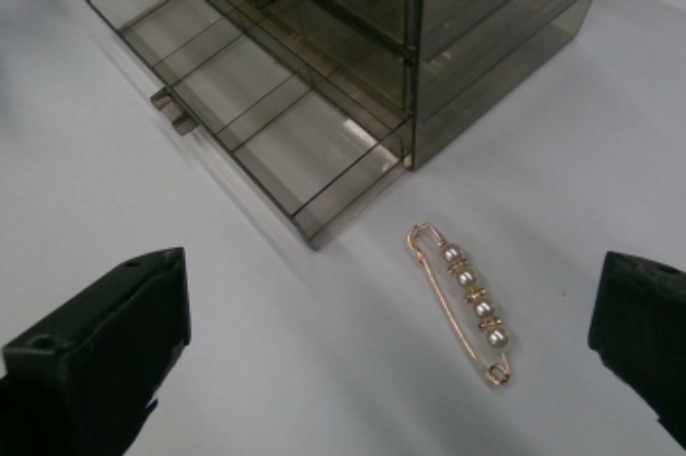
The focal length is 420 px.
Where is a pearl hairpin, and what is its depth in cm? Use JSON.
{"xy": [474, 292], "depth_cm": 17.8}
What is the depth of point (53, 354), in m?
0.048
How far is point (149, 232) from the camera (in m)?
0.219
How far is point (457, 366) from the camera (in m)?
0.170
